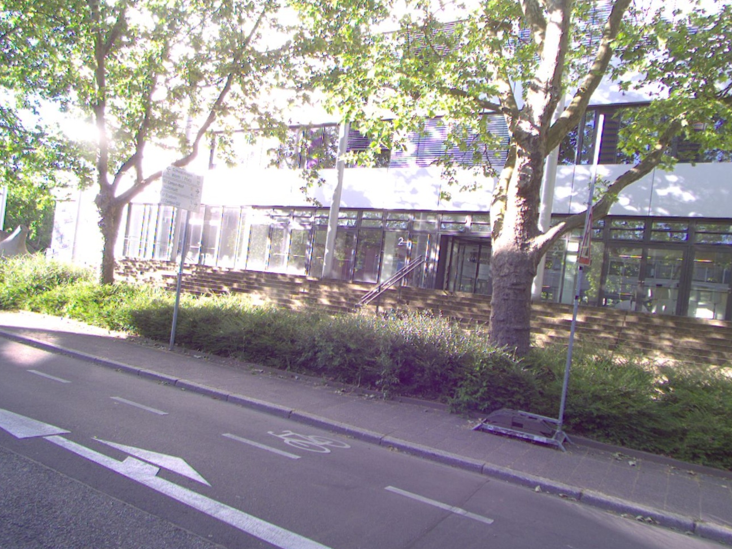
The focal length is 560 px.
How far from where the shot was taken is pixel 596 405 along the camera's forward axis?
24.8 ft

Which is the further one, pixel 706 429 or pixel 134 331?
pixel 134 331

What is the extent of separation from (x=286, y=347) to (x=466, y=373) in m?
3.37

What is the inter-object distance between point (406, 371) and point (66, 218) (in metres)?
33.5

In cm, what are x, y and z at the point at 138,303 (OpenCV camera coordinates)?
(-520, 65, 1247)

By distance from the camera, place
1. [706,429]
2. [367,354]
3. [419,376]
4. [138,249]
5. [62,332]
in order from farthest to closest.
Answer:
[138,249] → [62,332] → [367,354] → [419,376] → [706,429]

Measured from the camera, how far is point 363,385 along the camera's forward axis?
9211 millimetres

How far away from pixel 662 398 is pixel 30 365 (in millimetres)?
9310

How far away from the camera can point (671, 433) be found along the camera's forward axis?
24.2ft

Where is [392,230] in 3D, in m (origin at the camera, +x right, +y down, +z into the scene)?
(1.09, -1.77, 23.89)

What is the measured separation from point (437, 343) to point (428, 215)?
1512 centimetres

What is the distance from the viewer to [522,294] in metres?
8.69

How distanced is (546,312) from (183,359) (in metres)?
10.0

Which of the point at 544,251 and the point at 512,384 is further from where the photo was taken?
the point at 544,251

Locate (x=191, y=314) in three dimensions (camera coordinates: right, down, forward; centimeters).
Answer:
(-379, 84, 1191)

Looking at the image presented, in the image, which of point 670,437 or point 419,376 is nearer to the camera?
point 670,437

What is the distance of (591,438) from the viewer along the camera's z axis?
757cm

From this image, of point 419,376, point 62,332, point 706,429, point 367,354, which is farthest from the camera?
point 62,332

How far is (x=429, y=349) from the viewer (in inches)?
345

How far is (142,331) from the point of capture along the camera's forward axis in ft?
40.1

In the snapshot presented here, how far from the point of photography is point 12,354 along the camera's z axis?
903 centimetres

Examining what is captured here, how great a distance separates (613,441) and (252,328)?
6556 mm

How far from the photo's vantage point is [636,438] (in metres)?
7.29
